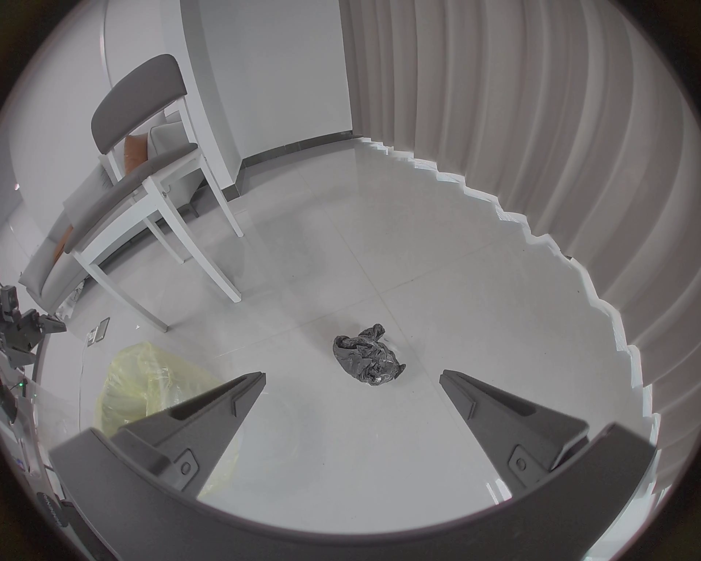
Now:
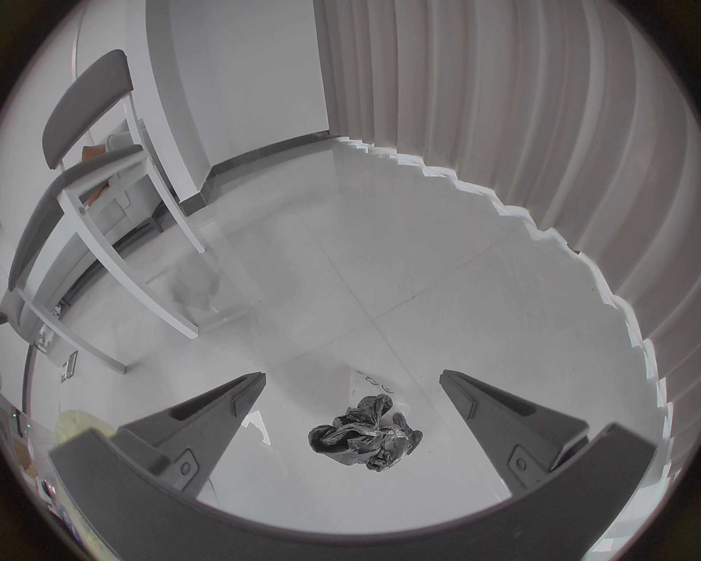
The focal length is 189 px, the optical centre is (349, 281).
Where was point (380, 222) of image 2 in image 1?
[393, 221]
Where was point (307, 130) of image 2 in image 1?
[331, 130]
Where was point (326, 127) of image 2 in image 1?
[350, 127]
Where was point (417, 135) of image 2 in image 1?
[432, 142]
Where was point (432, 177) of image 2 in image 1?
[444, 182]
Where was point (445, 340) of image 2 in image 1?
[433, 313]
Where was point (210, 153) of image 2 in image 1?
[241, 147]
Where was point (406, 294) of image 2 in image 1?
[407, 277]
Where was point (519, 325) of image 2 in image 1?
[498, 310]
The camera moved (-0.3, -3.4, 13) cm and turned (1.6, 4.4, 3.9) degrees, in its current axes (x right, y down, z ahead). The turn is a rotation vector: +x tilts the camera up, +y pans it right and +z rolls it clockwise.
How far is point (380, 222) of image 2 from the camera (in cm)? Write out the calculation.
Match in image 1: (393, 221)
Lens distortion: small
Corrected for the turn = (393, 221) rotated by (-1.6, -4.4, -3.9) degrees = (374, 225)
Shift in x = 374 − 380 = -6 px, too small to triangulate
Depth by eye ≈ 58.5 cm
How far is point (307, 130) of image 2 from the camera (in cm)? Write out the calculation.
Match in image 1: (331, 130)
Lens distortion: too large to triangulate
Depth by eye ≈ 142.9 cm
